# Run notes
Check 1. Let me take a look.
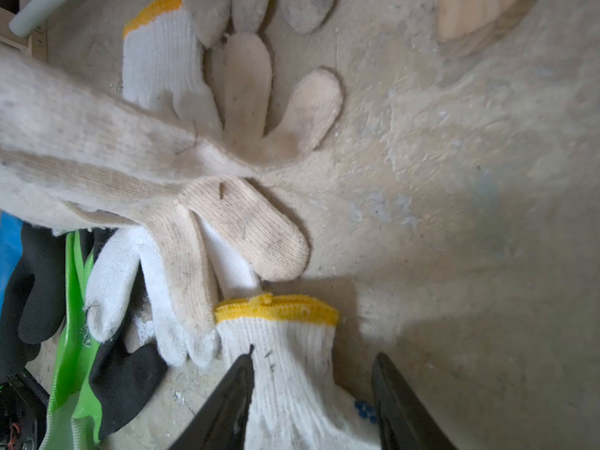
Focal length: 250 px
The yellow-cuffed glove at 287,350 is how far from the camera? 104 mm
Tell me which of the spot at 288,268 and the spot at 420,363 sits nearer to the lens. The spot at 420,363
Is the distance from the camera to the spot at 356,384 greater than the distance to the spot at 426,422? Yes
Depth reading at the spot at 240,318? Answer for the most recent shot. 122 mm
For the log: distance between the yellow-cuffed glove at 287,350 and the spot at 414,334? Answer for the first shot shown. 51 mm
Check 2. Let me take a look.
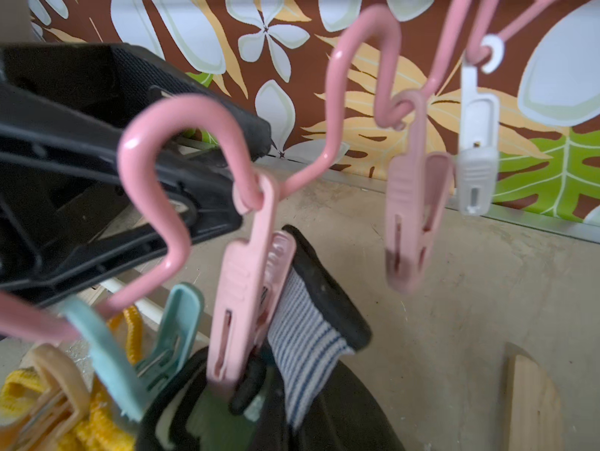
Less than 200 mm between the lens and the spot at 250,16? No
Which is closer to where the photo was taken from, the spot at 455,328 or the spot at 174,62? The spot at 455,328
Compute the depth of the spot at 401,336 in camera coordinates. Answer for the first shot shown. 100 mm
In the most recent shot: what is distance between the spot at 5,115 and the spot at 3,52 40 mm
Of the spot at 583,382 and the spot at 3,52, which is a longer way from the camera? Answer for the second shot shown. The spot at 583,382
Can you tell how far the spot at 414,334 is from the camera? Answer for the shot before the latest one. 98 mm
